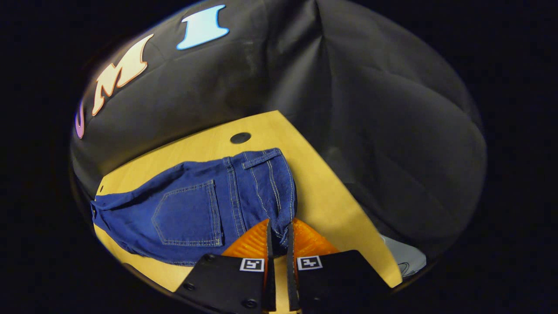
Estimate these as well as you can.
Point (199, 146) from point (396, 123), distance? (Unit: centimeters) about 61.9 cm
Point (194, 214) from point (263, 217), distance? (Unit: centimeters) about 10.7 cm
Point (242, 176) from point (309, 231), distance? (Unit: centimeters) about 14.1 cm
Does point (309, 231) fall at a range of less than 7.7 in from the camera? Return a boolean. true
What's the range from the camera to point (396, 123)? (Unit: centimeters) about 32.9 cm
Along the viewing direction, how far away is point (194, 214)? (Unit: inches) about 6.4 in
